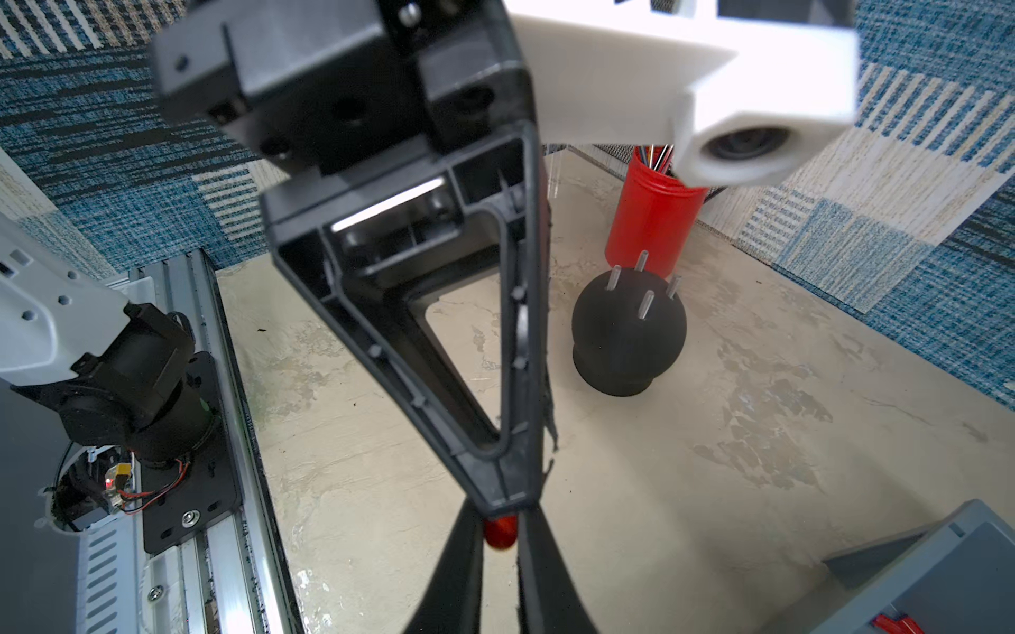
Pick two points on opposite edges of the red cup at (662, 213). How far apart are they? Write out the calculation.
Actual span ~ 9.9 cm
Edges: (619, 201), (694, 223)
Span in pixels = sqrt((694 - 619)**2 + (223 - 201)**2) = 78 px
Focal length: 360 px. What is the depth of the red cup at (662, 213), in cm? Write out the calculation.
Depth = focal length * actual span / span in pixels = 360 * 9.9 / 78 = 45.7 cm
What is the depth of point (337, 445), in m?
0.366
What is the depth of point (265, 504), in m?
0.339
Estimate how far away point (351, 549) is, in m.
0.308
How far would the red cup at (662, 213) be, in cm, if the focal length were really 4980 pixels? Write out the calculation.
Depth = focal length * actual span / span in pixels = 4980 * 9.9 / 78 = 632.1 cm
